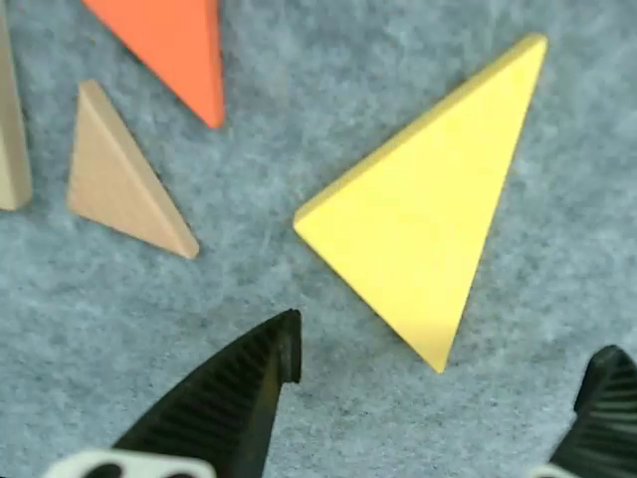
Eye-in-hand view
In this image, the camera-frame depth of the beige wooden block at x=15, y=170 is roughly 11.4 cm.
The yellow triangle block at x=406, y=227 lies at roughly 11.0 cm from the camera.
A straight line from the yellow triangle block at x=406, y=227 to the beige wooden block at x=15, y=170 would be 9.9 cm long.
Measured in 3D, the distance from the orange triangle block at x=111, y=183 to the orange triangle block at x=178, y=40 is 4.1 cm.
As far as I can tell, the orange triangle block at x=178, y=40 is 9.1 cm from the camera.
